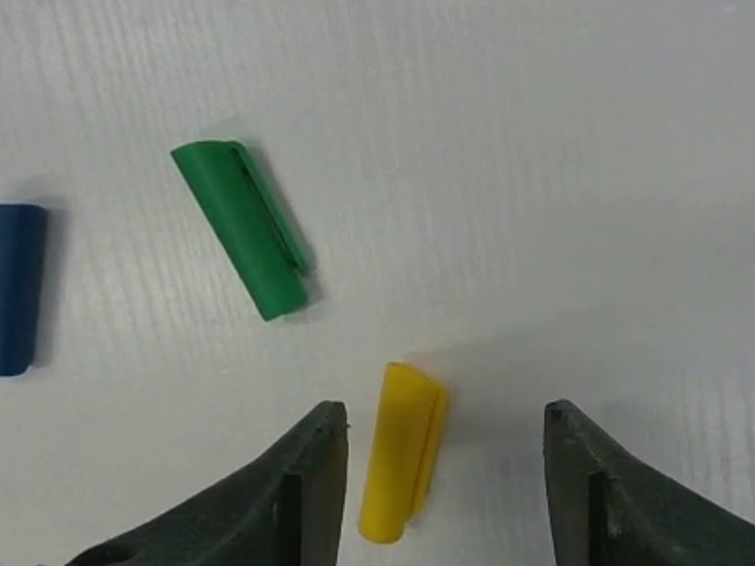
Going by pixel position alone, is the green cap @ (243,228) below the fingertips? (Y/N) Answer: N.
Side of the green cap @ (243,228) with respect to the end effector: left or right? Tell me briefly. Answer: From what I can see, left.
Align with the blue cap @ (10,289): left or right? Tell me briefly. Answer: Left, I think.
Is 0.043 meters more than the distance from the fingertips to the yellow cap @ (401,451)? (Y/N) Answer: Y.
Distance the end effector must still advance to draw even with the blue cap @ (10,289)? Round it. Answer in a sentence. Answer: I'd say 0.03 meters.
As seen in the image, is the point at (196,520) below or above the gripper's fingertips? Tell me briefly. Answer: In the image, the point at (196,520) is below the gripper's fingertips.
